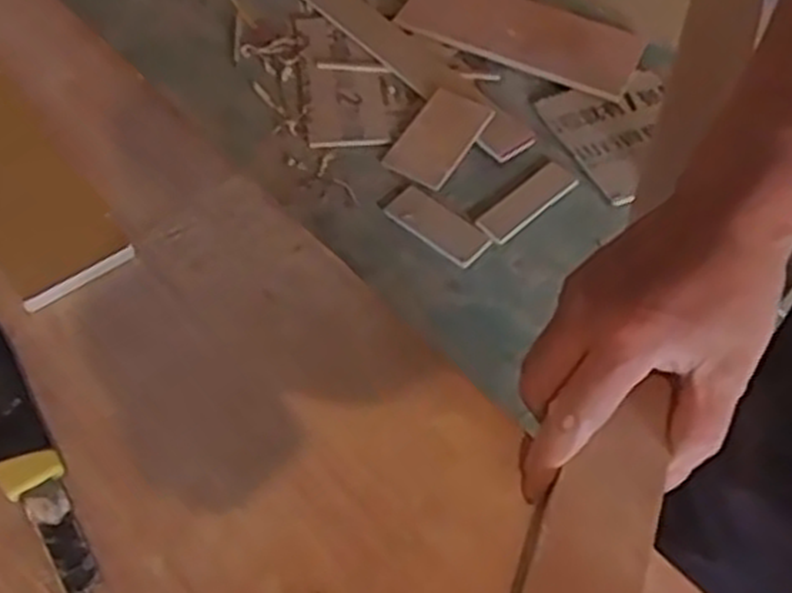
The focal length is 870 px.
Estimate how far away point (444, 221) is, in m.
1.462
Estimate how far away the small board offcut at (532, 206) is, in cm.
149.7
